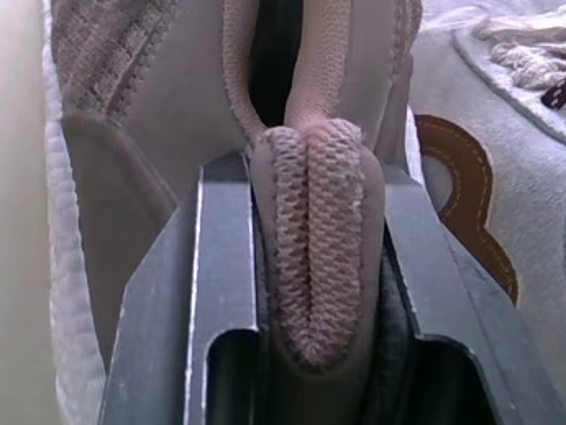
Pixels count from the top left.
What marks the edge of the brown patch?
A line of stitching runs along the edge of the brown patch.
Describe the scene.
A close-up shows two grey metal gripper jaws around a padded, pinkish-beige part of what looks like a shoe. To the right is a pale grey item with a curved brown patch and whitish laces near the top. A pale, plain surface shows along the left edge.
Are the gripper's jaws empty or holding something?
The jaws are holding a padded, pinkish-beige piece of fabric between them.
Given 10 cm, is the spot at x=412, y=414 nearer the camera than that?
yes
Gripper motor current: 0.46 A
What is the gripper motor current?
The gripper motor current is 0.46 A.
